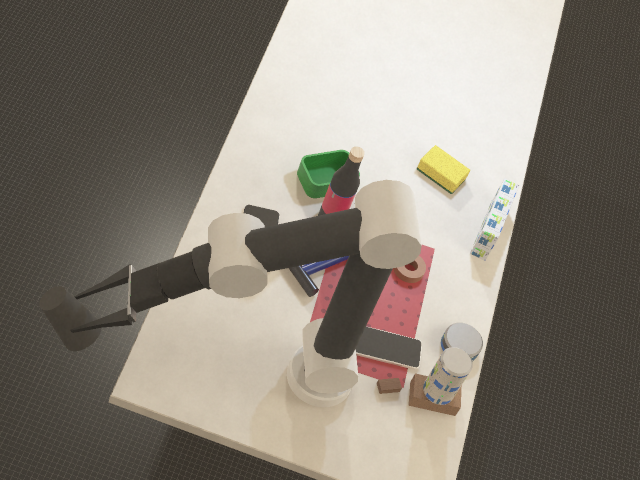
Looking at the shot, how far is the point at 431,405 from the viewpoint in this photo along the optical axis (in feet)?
8.425

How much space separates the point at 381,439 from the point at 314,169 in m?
0.682

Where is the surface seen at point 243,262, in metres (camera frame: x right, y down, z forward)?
(-0.131, 0.039, 2.178)

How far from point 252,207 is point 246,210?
0.017m

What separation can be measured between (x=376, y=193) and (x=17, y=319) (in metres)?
1.445

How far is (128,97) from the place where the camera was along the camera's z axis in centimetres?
378.9

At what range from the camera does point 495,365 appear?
352.7 cm

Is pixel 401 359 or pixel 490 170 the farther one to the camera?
pixel 490 170

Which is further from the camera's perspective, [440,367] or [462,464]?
[462,464]

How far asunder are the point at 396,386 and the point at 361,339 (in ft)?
0.418

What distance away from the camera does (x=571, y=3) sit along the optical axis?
4548 mm

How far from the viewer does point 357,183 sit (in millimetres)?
2699

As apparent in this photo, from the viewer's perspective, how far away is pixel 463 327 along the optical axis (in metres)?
2.685

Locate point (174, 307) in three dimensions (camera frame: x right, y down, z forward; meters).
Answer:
(-0.296, 0.137, 2.585)

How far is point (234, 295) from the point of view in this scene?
7.373 feet

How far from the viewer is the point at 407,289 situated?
2.754m

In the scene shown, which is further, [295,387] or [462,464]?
[462,464]
